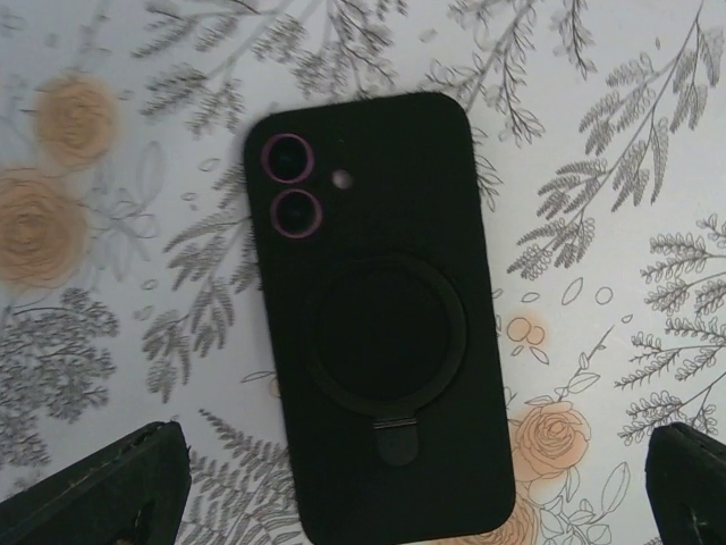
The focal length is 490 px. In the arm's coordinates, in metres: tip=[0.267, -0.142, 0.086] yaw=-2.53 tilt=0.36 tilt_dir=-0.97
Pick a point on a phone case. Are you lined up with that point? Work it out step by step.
Phone case: at (378, 281)
Spot straight below the gripper: (418, 359)
Error right in the picture ≈ -0.013 m
Error up in the picture ≈ 0.026 m
Picture right, in the arm's axes = (cos(yaw), sin(yaw)) = (cos(-2.53), sin(-2.53)) = (-0.819, -0.574)
Picture up, in the arm's axes = (-sin(yaw), cos(yaw)) = (0.574, -0.819)
Move = error right · picture right + error up · picture up = -0.013 · (-0.819, -0.574) + 0.026 · (0.574, -0.819) = (0.026, -0.014) m
Goal = tip + move = (0.267, -0.142) + (0.026, -0.014) = (0.293, -0.156) m
Length of the move = √(0.026² + (-0.014)²) = 0.030 m
Lined up (within 0.02 m)? 0.030 ≥ 0.02, so no
